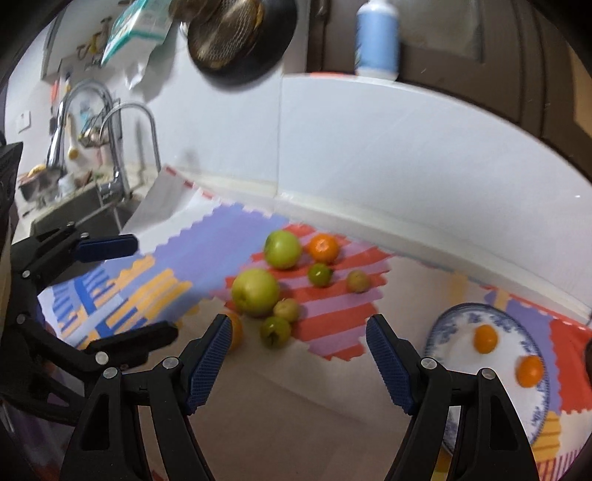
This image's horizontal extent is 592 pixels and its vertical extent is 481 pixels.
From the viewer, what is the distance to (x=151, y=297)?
23.6cm

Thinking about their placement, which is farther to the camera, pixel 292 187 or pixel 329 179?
pixel 292 187

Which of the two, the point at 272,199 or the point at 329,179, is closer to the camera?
the point at 329,179

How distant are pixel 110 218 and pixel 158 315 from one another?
1.708 feet

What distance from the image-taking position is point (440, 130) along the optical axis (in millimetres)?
211

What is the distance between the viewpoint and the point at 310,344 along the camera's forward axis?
8.24 inches

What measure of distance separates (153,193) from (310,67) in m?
0.364

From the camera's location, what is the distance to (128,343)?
8.6 centimetres

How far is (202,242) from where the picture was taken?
1.096ft

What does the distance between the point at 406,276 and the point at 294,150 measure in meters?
0.248

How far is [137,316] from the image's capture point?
210mm

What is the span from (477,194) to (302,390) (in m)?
0.310

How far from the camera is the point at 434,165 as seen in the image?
0.788 feet

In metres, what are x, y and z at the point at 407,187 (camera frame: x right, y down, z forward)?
(0.148, -0.091, 0.276)

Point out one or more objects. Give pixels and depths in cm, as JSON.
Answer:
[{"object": "small green fruit", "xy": [275, 331], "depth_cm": 19.1}, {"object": "blue-patterned plate", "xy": [466, 315], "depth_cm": 22.3}]

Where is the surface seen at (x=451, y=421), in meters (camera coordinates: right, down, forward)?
(0.135, 0.147, 0.126)

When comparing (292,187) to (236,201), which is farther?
(236,201)

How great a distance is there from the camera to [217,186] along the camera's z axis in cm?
42.3
